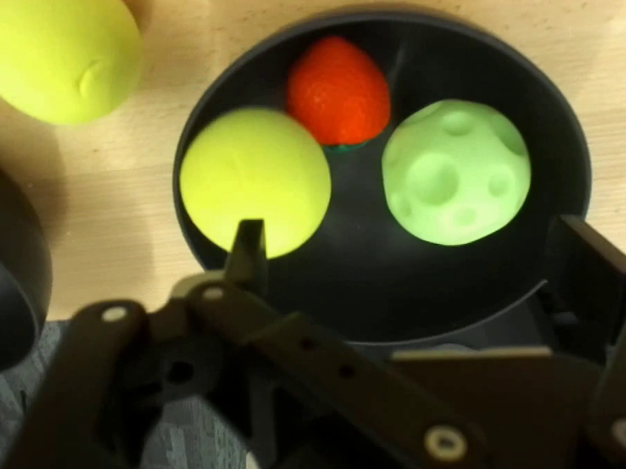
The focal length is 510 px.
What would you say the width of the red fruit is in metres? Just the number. 0.045
